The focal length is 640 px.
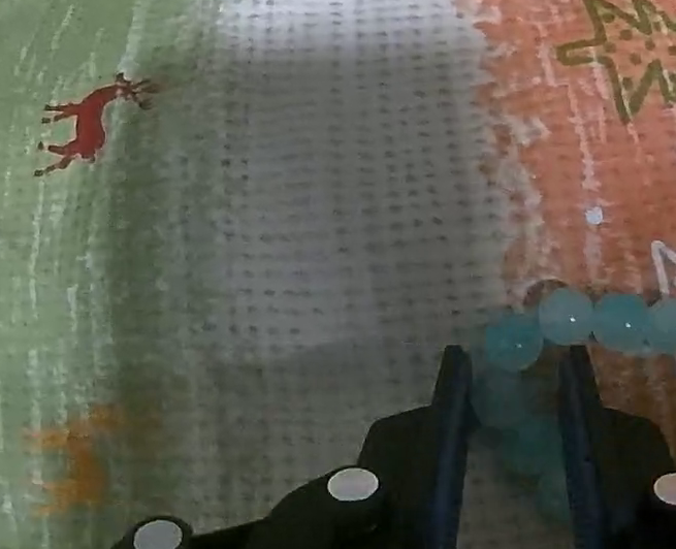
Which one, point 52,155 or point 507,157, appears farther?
point 52,155

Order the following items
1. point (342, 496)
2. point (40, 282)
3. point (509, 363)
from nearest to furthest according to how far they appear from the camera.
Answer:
point (342, 496)
point (509, 363)
point (40, 282)

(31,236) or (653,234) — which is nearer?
(653,234)

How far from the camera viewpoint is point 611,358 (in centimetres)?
11.5

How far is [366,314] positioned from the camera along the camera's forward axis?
127 mm

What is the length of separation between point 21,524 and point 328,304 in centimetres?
9.1

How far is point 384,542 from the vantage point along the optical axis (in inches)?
2.97

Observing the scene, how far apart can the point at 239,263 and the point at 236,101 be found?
41 millimetres

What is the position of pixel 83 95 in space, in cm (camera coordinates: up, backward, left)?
(4.5, -15.9, 7.2)

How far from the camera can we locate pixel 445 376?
109 millimetres

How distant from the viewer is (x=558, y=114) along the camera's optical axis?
0.133 meters

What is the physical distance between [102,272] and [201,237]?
0.026m

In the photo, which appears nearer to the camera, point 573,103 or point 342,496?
point 342,496

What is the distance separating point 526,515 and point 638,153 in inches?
3.20

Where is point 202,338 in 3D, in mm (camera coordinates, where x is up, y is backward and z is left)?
(-14, -132, 29)

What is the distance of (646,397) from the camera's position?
111 mm

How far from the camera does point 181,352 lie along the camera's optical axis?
0.132 meters

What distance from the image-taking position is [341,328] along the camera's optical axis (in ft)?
0.418

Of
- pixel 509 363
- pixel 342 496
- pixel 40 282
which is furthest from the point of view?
pixel 40 282

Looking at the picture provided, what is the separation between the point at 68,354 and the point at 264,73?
81mm

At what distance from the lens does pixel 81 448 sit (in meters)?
0.130

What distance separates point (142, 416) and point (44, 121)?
0.279 feet

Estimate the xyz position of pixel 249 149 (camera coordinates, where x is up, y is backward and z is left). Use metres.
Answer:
(0.028, -0.144, 0.021)
